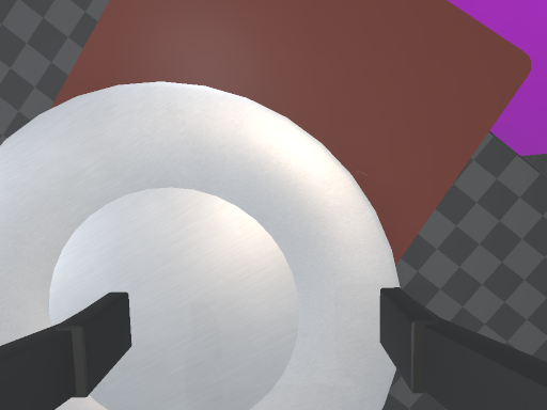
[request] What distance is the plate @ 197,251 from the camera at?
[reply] 179 mm
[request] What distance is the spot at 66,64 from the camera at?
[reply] 177 mm
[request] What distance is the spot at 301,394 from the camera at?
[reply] 181 mm
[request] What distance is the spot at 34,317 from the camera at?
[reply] 183 mm
